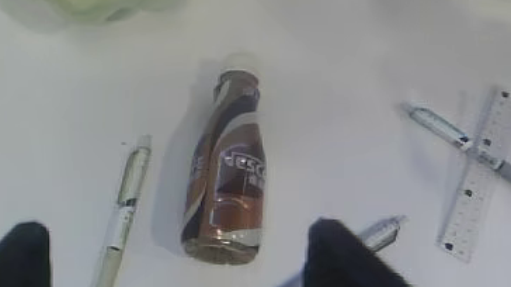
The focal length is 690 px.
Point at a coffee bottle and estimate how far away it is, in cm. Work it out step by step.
Location: (225, 196)
Opposite edges: (194, 154), (265, 163)
Apparent size = √((265 − 194)² + (163 − 154)²) = 72 px
Real size ≈ 5.3 cm
Depth = focal length × real size / apparent size = 690 × 5.3 / 72 = 50.8 cm
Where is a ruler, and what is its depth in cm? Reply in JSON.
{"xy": [506, 104], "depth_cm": 61.2}
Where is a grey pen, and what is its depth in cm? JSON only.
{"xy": [138, 163], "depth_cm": 54.0}
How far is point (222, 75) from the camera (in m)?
0.559
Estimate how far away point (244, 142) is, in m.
0.511
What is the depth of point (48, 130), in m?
0.549
